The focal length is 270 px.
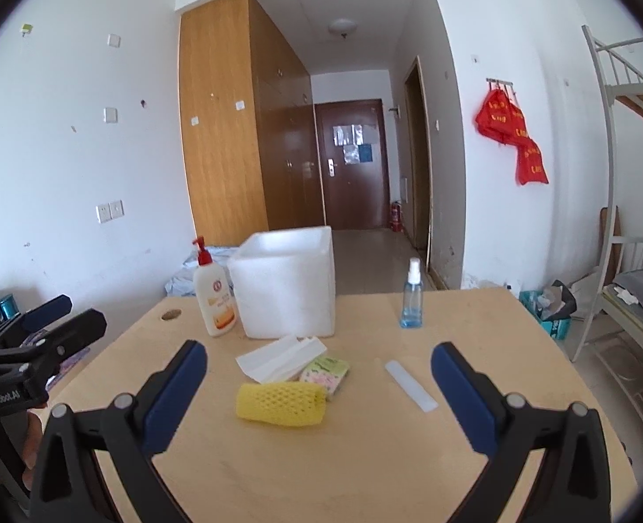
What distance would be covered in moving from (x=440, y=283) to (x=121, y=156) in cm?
238.3

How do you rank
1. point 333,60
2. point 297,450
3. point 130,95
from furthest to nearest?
point 333,60 → point 130,95 → point 297,450

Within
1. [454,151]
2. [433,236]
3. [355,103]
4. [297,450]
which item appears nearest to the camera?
[297,450]

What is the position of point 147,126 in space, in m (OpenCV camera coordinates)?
(-1.061, -0.833, 1.254)

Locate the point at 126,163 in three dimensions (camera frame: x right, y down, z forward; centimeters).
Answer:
(-107.0, -54.7, 113.2)

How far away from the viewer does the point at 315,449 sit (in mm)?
258

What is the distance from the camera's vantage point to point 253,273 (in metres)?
0.436

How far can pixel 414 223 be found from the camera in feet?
9.822

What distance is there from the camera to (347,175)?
3.951 meters

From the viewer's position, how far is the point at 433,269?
7.469 ft

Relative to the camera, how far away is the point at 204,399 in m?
0.339

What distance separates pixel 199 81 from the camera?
4.751ft

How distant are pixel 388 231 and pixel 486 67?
300.5 centimetres

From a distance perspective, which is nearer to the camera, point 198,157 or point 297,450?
point 297,450

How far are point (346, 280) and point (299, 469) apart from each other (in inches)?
89.62

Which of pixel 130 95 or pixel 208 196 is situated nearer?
pixel 130 95

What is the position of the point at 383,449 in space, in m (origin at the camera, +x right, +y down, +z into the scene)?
(0.071, 0.213, 0.248)

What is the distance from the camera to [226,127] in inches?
61.40

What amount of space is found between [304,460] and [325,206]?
159.74 inches

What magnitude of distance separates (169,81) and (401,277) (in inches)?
99.77

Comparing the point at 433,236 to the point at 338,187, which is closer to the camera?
the point at 433,236

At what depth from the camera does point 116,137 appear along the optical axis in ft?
3.346

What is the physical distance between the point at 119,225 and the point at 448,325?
149.3 cm
